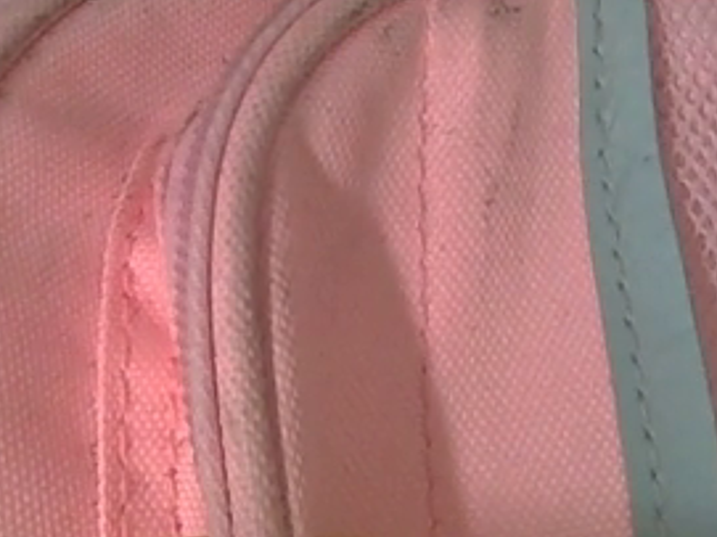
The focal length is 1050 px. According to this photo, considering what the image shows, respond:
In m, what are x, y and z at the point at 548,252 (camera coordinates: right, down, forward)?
(0.019, -0.002, 0.110)

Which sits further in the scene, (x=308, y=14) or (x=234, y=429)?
(x=308, y=14)

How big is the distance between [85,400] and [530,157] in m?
0.052

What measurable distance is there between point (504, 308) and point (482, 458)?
1.5 centimetres

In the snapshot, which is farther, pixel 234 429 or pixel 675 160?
pixel 675 160

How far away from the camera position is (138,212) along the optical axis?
11.0 centimetres

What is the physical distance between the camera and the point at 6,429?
9.8cm

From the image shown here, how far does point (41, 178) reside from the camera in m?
0.106

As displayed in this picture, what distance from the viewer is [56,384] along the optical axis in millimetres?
102

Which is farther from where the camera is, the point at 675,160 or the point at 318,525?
the point at 675,160

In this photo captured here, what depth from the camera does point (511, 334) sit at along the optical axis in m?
0.108

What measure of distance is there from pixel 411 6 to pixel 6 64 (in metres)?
0.044

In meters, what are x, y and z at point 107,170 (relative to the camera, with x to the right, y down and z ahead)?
(-0.027, -0.011, 0.111)

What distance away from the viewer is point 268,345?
3.60 inches

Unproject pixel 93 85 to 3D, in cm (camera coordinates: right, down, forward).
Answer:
(-2.9, -2.0, 11.1)

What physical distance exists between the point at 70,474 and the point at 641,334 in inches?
2.28

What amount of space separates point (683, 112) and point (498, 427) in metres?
0.039

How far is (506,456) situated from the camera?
0.105m

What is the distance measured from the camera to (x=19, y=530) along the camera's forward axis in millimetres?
96

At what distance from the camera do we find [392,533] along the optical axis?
99 mm
